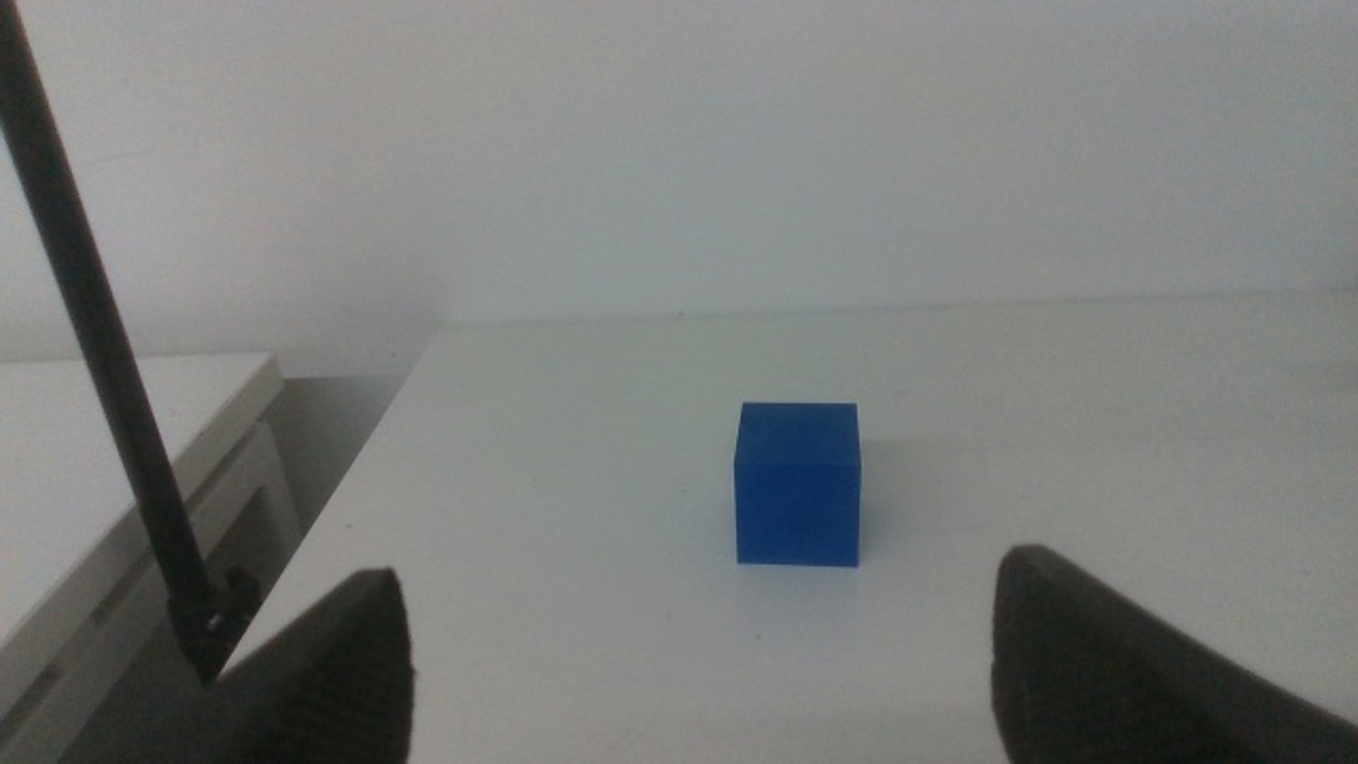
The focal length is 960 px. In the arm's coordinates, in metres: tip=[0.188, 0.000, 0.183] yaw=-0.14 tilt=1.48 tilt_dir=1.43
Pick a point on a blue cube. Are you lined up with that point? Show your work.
Blue cube: pixel (801, 487)
Going straight down, the gripper lands: below the image
Gap right in the image: about 0.040 m
Gap up in the image: about 0.237 m
Image right, in the arm's axes = (cos(yaw), sin(yaw)) = (cos(-0.14), sin(-0.14)) = (0.990, -0.140)
Image up, in the arm's axes = (-sin(yaw), cos(yaw)) = (0.140, 0.990)
Move = gap right * image right + gap up * image up = 0.040 * (0.990, -0.140) + 0.237 * (0.140, 0.990) = (0.073, 0.229) m
Target = tip + move = (0.188, 0.000) + (0.073, 0.229) = (0.261, 0.229) m
Length of the move = sqrt(0.073^2 + 0.229^2) = 0.240 m
Lined up (within 0.02 m)? 0.240 >= 0.02, so no
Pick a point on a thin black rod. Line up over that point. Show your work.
Thin black rod: pixel (107, 363)
Going straight down, the gripper lands: below the image
Gap right in the image: about -0.251 m
Gap up in the image: about 0.281 m
Image right, in the arm's axes = (cos(yaw), sin(yaw)) = (cos(-0.14), sin(-0.14)) = (0.990, -0.140)
Image up, in the arm's axes = (-sin(yaw), cos(yaw)) = (0.140, 0.990)
Move = gap right * image right + gap up * image up = -0.251 * (0.990, -0.140) + 0.281 * (0.140, 0.990) = (-0.209, 0.313) m
Target = tip + move = (0.188, 0.000) + (-0.209, 0.313) = (-0.021, 0.313) m
Length of the move = sqrt((-0.209)^2 + 0.313^2) = 0.376 m
Lined up already (within 0.02 m)? 0.376 >= 0.02, so no
